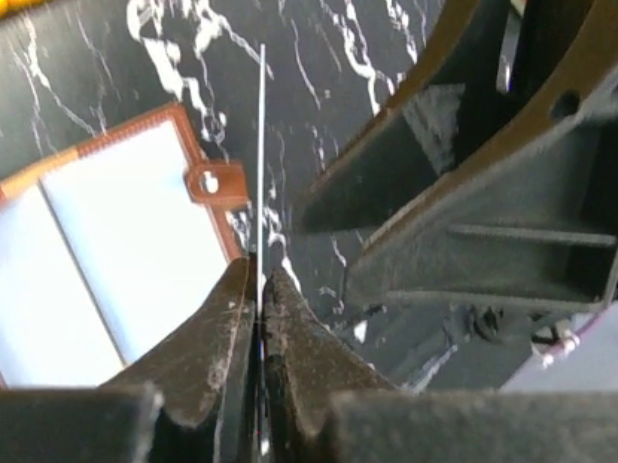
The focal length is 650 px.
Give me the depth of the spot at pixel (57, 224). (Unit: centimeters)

Around 26.6 cm.

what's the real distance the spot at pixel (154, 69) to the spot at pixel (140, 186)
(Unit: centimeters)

Around 6.0 cm.

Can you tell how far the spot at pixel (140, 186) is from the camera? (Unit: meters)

Around 0.290 m.

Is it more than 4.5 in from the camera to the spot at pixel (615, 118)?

Yep.

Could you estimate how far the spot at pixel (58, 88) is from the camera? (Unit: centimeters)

Around 27.3 cm.

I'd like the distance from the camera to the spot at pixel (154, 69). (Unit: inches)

Around 12.0 in.

